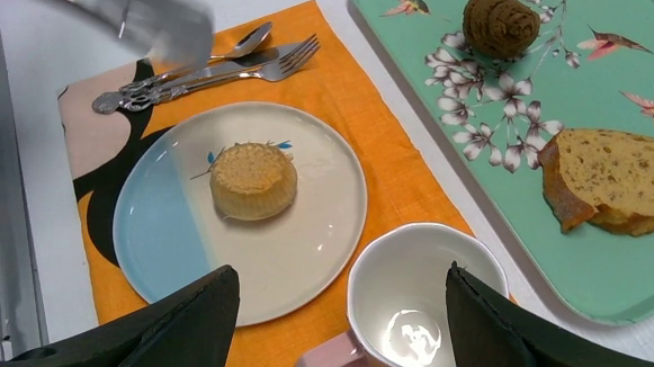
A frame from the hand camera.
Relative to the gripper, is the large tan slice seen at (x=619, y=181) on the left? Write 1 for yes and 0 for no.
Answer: 0
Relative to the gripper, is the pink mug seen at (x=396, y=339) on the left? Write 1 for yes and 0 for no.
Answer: 0
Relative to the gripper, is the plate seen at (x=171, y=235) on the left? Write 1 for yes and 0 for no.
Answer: 1
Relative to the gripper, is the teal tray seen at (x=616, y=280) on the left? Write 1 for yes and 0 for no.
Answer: 0
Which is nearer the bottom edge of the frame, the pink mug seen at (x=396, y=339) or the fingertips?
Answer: The pink mug seen at (x=396, y=339)
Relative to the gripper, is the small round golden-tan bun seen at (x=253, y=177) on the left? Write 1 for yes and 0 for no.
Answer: 1
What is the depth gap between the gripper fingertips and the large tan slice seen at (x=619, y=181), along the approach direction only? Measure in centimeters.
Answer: Roughly 16.7 centimeters
